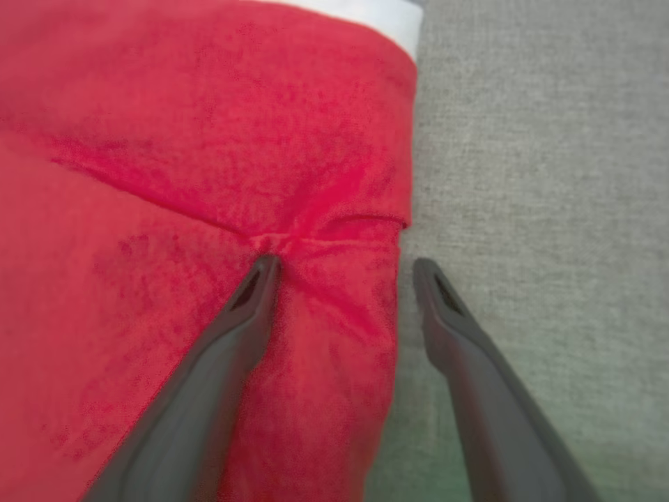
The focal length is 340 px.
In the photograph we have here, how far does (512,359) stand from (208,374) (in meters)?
0.08

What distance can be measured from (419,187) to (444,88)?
4.1 cm

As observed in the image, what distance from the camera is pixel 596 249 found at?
10.0cm

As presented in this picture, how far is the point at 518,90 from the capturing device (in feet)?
0.39

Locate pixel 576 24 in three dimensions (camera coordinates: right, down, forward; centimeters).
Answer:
(9.2, -8.6, 12.1)

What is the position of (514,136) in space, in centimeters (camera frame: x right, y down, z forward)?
(6.2, -4.0, 11.4)

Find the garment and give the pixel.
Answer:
(148, 173)

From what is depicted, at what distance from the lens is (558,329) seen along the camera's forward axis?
0.317 ft

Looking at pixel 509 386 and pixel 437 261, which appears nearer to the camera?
pixel 509 386

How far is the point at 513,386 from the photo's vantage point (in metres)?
0.06

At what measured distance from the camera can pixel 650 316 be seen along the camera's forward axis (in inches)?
3.65

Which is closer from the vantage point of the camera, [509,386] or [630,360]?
[509,386]

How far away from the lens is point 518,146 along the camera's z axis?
0.368 feet

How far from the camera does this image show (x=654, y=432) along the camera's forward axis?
8.6 centimetres

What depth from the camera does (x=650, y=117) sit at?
0.350 ft

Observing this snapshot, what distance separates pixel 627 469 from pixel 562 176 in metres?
0.09

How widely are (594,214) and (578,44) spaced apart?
0.07 meters

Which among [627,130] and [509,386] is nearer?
[509,386]
